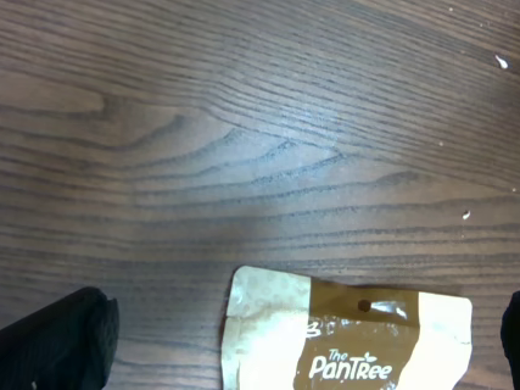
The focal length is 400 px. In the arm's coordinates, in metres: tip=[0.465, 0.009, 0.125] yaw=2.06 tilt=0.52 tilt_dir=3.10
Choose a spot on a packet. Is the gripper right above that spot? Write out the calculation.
Packet: at (318, 335)
Going straight down, the gripper lands at: (231, 229)
Error right in the picture ≈ 0.045 m
Error up in the picture ≈ -0.057 m
Picture right, in the arm's axes = (cos(yaw), sin(yaw)) = (cos(2.06), sin(2.06)) = (-0.470, 0.883)
Picture up, in the arm's axes = (-sin(yaw), cos(yaw)) = (-0.883, -0.470)
Move = error right * picture right + error up * picture up = 0.045 * (-0.470, 0.883) + (-0.057) * (-0.883, -0.470) = (0.029, 0.067) m
New position = tip + move = (0.465, 0.009) + (0.029, 0.067) = (0.494, 0.076) m
Distance to move = sqrt(0.029^2 + 0.067^2) = 0.073 m
Lined up (within 0.02 m)? 0.073 >= 0.02, so no
